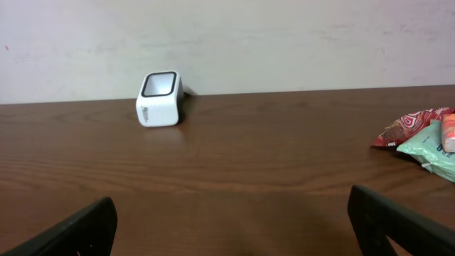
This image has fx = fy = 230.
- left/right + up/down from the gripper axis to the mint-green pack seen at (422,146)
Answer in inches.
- 10.6 in to the right; 3.3 in down
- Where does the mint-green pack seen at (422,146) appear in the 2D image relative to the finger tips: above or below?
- above
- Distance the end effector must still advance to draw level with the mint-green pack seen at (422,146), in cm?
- 20.5 cm
